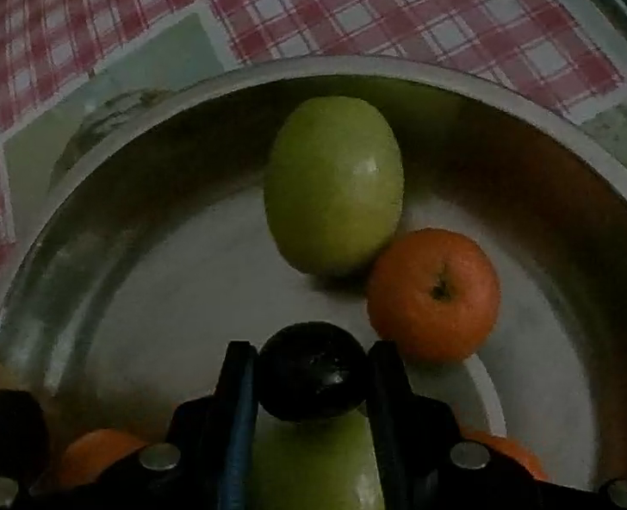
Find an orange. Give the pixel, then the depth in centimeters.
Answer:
(433,293), 13.1 centimeters

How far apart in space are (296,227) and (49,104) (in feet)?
0.51

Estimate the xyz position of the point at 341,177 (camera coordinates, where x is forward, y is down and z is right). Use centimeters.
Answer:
(13.4, -2.0, 0.7)

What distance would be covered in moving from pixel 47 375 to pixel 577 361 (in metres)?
0.18

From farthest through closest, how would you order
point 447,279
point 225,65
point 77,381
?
point 225,65
point 77,381
point 447,279

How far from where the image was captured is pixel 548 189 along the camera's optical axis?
13.8 centimetres

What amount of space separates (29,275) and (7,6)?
19.8cm

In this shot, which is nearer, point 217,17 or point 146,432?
point 146,432

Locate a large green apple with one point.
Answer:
(334, 185)

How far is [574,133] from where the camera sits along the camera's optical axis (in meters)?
0.13

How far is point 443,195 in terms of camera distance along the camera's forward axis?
159 mm

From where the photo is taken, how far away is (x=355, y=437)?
0.12m

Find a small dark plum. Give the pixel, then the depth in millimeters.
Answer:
[316, 370], 113 millimeters

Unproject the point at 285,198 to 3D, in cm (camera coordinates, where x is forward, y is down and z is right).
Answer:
(14.2, -1.5, -0.8)

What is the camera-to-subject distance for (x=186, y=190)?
0.17 meters

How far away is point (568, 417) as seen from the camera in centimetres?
13.7

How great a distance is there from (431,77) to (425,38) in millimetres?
50

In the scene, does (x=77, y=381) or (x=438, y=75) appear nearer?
(x=438, y=75)

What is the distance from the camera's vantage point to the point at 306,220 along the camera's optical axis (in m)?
0.14

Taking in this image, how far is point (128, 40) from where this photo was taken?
0.21 m
